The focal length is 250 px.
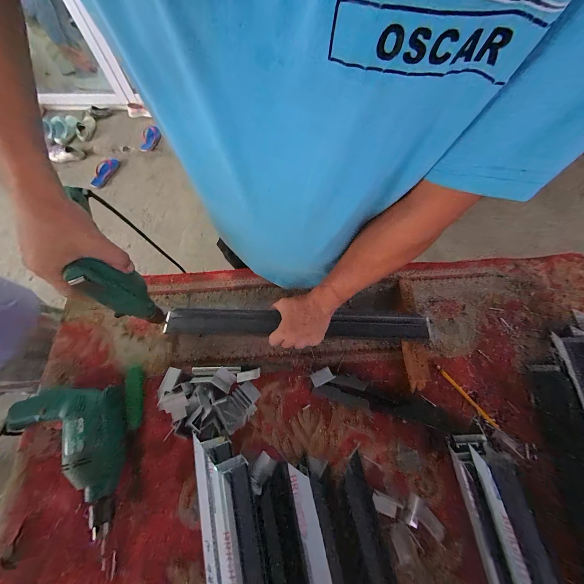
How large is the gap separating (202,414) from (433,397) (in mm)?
432

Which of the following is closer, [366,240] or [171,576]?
[366,240]

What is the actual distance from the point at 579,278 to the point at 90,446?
106.4 centimetres

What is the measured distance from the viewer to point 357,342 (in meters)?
0.522

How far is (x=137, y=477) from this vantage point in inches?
16.68

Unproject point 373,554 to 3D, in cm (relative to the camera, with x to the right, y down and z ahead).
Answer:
(12.5, 40.4, 38.0)

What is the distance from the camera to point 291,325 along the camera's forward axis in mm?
451

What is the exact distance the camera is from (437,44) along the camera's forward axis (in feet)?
0.415

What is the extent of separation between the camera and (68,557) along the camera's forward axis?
0.385 m

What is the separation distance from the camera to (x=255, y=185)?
0.844 feet

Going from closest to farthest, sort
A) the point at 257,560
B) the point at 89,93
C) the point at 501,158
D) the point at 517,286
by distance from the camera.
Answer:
1. the point at 501,158
2. the point at 257,560
3. the point at 517,286
4. the point at 89,93

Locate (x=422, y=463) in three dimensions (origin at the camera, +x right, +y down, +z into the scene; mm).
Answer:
(236, 309, 447)

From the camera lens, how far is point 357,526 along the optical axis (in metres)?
0.397

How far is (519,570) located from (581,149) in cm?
52.8

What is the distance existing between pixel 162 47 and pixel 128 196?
1894mm

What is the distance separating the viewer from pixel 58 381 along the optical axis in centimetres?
47.4

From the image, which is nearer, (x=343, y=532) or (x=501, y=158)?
(x=501, y=158)

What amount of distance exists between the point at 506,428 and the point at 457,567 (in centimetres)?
23.9

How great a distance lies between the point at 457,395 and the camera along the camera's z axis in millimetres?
485

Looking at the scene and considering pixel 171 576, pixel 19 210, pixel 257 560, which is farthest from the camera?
pixel 171 576

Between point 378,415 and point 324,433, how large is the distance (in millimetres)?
111

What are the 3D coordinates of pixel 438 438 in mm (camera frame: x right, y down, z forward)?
(269, 270, 454)

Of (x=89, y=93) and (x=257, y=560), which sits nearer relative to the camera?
(x=257, y=560)
